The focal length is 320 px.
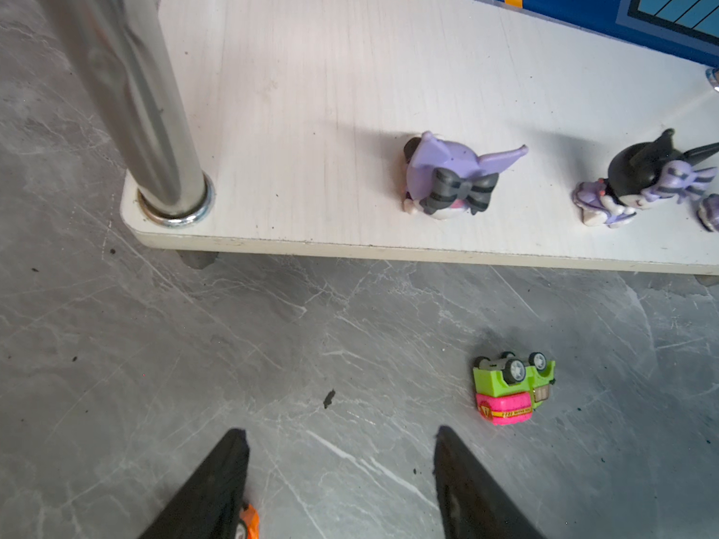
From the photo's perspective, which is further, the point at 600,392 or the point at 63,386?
the point at 600,392

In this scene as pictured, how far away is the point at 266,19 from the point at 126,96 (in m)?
0.141

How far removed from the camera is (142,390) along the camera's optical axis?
167 millimetres

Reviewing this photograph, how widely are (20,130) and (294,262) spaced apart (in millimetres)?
184

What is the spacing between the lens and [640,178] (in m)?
0.178

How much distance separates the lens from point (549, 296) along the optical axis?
27.1cm

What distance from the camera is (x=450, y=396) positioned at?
220mm

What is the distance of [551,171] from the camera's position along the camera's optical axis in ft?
0.711

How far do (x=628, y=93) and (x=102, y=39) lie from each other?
1.165 feet

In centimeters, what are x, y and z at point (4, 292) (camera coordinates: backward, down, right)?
(-16.0, 1.2, -18.9)

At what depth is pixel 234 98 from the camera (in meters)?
0.162

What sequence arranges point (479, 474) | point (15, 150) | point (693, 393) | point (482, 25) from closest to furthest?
point (479, 474)
point (15, 150)
point (482, 25)
point (693, 393)

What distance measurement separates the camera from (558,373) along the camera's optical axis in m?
0.251

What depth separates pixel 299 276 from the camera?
0.212 meters

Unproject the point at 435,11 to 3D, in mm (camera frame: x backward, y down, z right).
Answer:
(-231, -174, 54)

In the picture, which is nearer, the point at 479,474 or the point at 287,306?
the point at 479,474

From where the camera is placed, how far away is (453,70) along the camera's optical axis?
0.218 metres

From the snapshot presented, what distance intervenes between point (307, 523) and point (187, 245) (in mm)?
150

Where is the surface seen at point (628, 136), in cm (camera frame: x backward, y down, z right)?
(-25.3, -9.4, 20.2)

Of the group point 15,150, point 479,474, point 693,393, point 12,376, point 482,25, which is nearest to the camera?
point 479,474

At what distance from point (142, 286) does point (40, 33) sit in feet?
0.620

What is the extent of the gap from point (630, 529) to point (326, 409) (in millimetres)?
222
